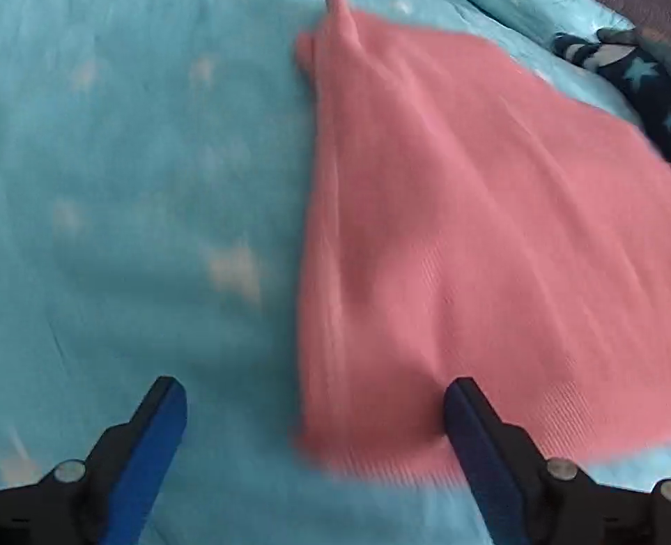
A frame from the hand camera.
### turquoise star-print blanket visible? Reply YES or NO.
YES.

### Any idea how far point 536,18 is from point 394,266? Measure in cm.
67.0 centimeters.

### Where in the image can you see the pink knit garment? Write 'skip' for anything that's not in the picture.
499,252

